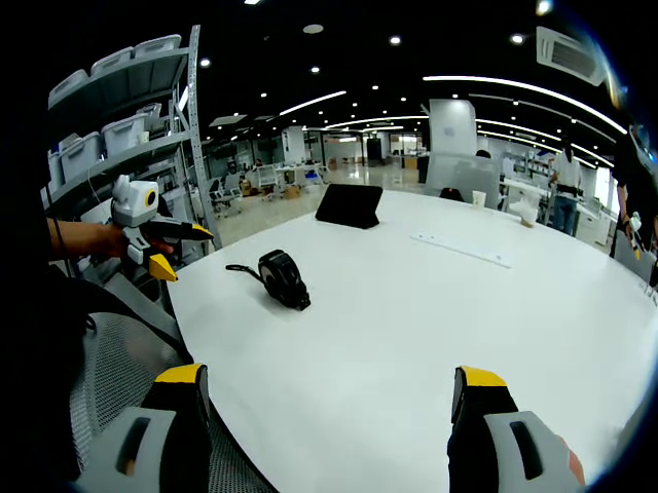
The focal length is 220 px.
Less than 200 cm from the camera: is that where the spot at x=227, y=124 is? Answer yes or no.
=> no
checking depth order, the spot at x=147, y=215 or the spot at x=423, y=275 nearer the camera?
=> The nearer one is the spot at x=147, y=215.
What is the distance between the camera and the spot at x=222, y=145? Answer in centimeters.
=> I'd say 465.3 cm.
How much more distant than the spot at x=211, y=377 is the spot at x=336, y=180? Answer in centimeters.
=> Something like 414.4 cm.
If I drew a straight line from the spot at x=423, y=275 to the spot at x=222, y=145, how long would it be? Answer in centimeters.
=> Looks like 607.4 cm.
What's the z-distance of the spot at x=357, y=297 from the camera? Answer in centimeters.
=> The depth is 37.3 cm.
